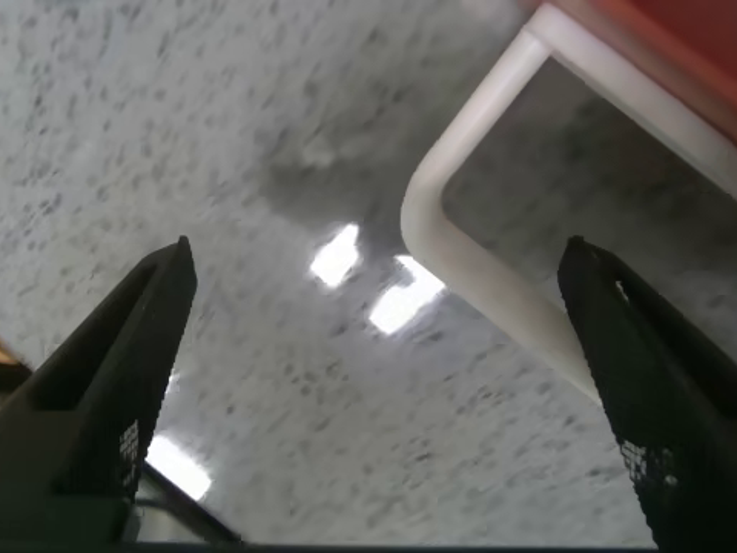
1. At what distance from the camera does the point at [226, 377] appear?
Estimated at 7.3 inches.
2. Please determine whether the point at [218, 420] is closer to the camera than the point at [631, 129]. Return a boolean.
False
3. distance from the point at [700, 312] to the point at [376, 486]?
4.8 inches or so.
